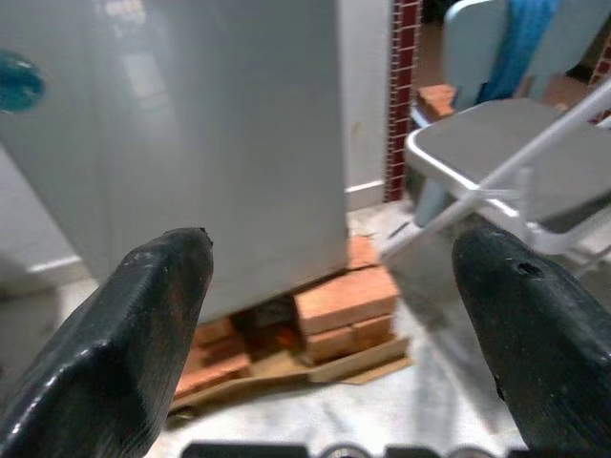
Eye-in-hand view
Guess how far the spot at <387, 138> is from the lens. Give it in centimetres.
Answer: About 113.3 centimetres from the camera.
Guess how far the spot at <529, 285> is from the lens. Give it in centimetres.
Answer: That's 7.1 centimetres.
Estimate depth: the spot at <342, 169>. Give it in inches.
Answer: Looks like 26.4 inches.
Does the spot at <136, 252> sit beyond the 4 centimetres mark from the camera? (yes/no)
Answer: Yes.
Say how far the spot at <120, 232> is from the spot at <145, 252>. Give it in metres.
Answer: The distance is about 0.548 metres.
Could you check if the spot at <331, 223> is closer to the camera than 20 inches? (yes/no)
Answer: No.
